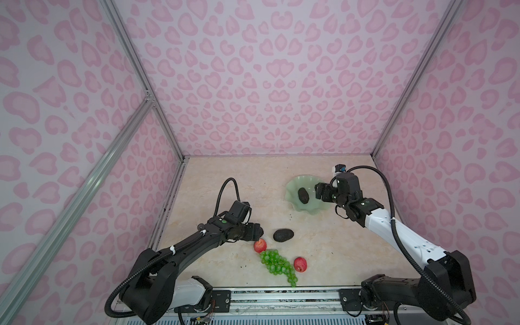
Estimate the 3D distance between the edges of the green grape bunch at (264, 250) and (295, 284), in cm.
17.2
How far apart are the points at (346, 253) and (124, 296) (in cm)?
77.9
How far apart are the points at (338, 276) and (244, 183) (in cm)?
62.3
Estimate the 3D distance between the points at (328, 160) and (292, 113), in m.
0.371
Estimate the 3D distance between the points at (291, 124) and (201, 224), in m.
0.732
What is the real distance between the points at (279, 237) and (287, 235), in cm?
3.4
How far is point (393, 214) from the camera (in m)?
0.543
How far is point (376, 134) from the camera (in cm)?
115.7
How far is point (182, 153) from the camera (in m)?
1.252
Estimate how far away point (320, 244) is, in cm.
88.8
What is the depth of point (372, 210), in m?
0.575
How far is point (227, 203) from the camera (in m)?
0.690
